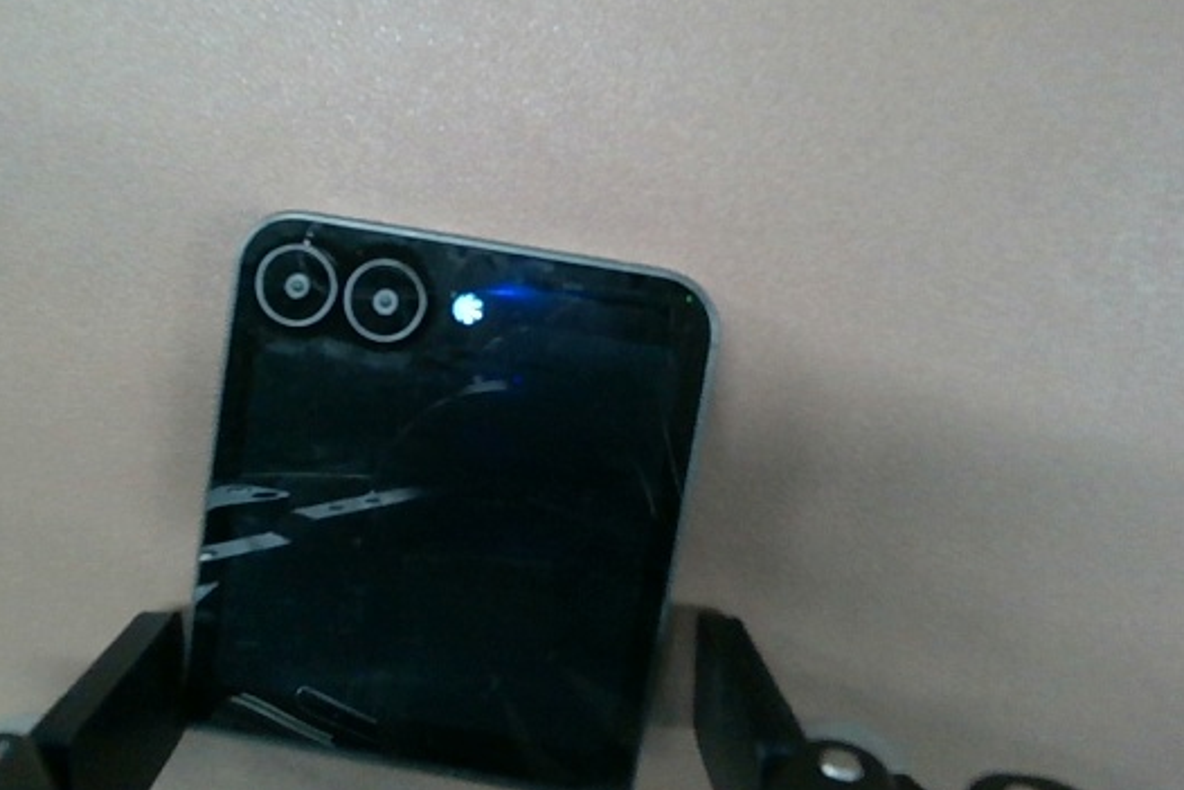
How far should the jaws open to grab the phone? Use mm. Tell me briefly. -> Approximately 73 mm.
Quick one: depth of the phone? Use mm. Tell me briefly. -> Around 135 mm.
